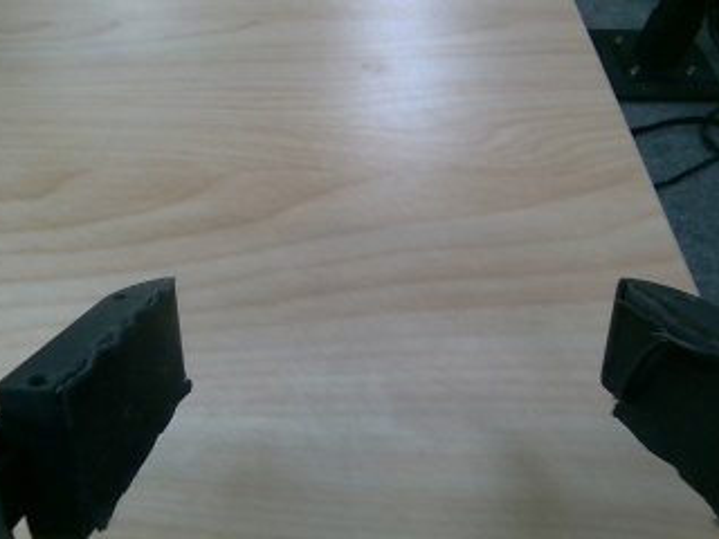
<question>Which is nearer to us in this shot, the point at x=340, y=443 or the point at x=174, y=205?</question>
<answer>The point at x=340, y=443</answer>
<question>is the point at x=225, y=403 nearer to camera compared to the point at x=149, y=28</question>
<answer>Yes</answer>
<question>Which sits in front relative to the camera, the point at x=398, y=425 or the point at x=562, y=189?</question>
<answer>The point at x=398, y=425</answer>
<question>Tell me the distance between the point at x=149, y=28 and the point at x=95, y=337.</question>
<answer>0.20 meters</answer>
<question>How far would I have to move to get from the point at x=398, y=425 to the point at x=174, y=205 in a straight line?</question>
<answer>0.10 meters</answer>
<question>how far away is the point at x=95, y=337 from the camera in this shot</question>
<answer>0.07 meters</answer>
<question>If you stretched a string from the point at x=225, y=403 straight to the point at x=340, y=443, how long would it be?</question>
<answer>0.03 meters</answer>
